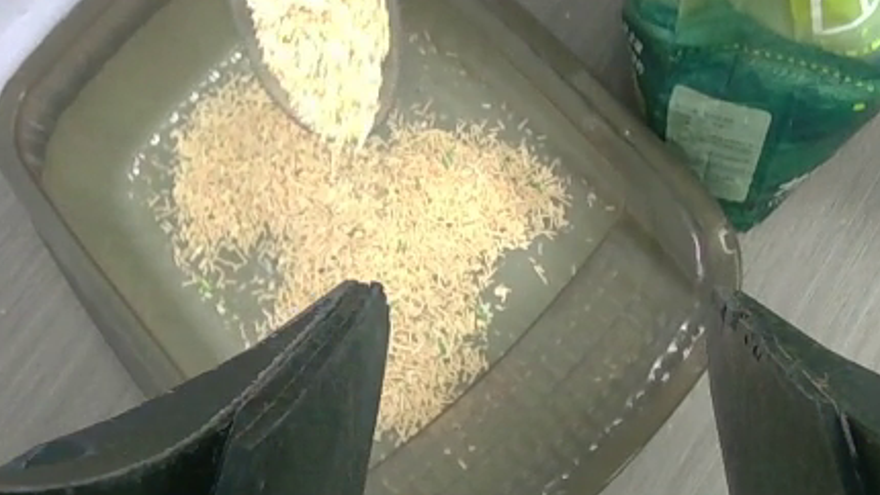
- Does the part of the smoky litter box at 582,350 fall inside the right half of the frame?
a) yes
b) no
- a
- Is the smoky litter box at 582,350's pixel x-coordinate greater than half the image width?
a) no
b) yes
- b
